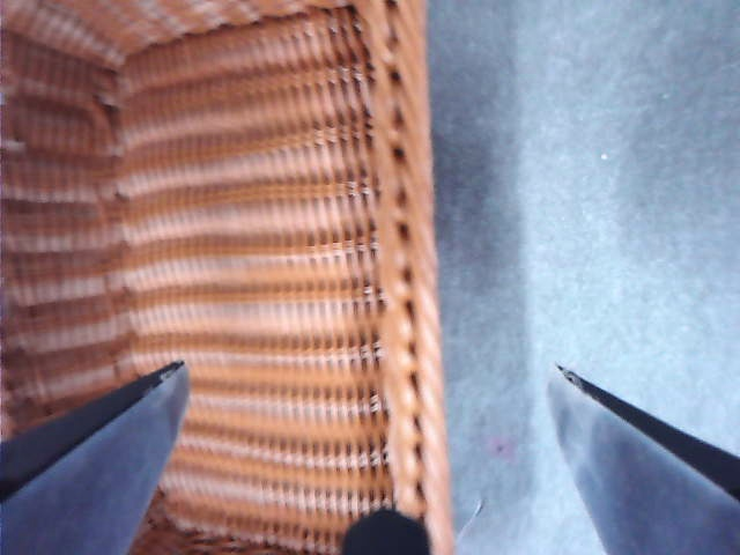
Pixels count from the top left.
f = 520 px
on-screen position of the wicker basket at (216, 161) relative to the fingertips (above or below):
above
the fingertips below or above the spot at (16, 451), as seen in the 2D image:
above
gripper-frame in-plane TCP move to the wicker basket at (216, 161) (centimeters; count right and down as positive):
-7, -4
